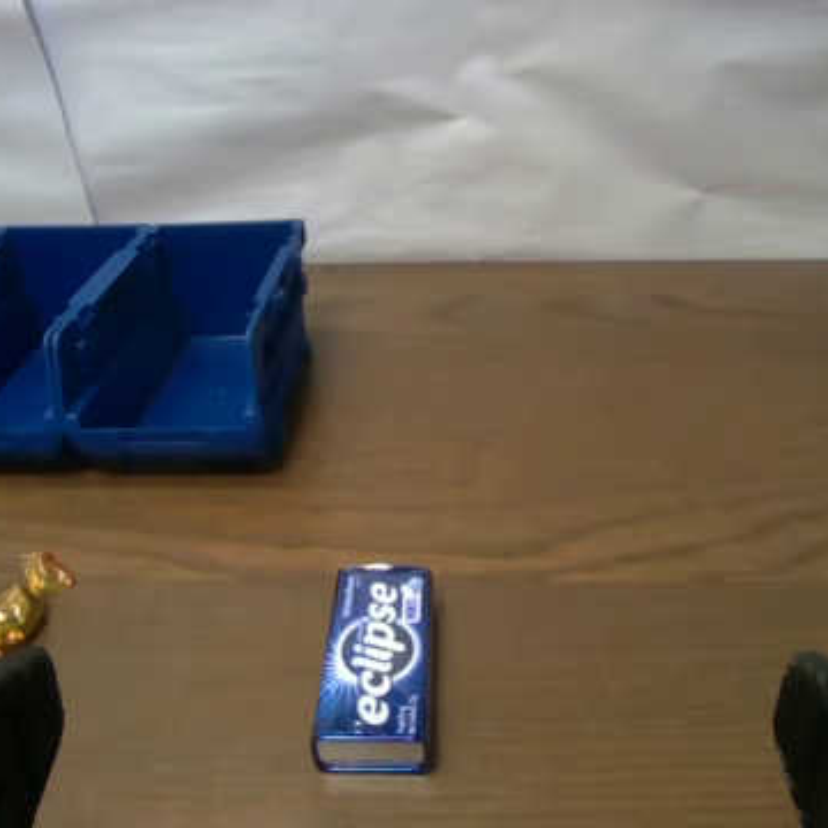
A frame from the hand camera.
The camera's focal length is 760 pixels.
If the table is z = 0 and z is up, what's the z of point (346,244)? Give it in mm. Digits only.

18

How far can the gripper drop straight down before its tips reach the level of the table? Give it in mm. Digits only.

166

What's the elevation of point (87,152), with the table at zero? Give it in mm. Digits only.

93

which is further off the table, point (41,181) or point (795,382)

point (41,181)

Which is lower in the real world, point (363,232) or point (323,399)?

point (323,399)

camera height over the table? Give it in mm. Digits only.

248

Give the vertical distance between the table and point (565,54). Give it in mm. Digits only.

153

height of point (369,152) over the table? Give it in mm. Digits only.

90

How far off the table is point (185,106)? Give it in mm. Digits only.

125

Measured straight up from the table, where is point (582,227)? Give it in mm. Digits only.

30

